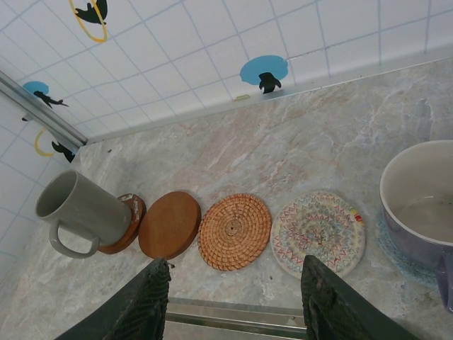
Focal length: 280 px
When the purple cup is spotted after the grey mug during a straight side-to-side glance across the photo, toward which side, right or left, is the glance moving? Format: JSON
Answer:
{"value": "right"}
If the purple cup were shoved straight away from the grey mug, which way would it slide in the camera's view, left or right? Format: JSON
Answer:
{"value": "right"}
